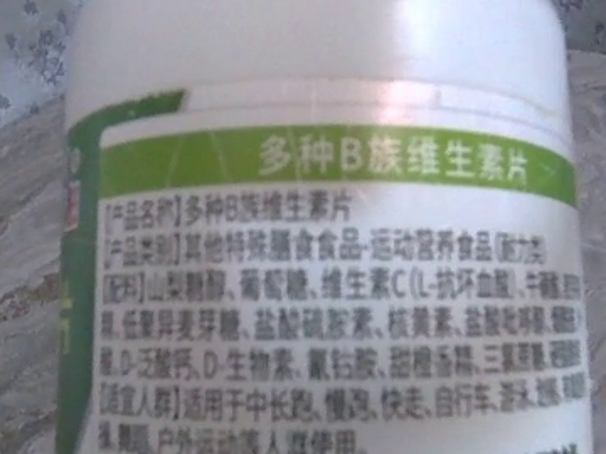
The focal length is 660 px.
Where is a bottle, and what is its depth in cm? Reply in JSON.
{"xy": [325, 385], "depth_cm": 4.9}
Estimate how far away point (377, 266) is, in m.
0.051
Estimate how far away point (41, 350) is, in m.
0.362
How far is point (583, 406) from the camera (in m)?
0.061
